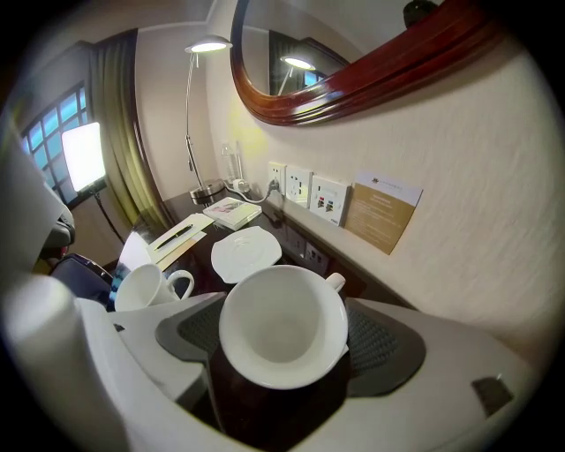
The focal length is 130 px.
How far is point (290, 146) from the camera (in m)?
0.294
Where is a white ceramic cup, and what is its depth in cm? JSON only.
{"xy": [283, 320], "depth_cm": 8.9}
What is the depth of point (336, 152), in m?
0.207
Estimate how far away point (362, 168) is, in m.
0.182
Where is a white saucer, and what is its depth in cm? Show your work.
Location: (250, 250)
Edges: (214, 268), (274, 237)
Size in pixels = √((274 - 214)² + (268 - 237)²) = 68 px
Actual size ≈ 14.3 cm
Depth = focal length · actual size / size in pixels = 130 · 14.3 / 68 = 27.3 cm
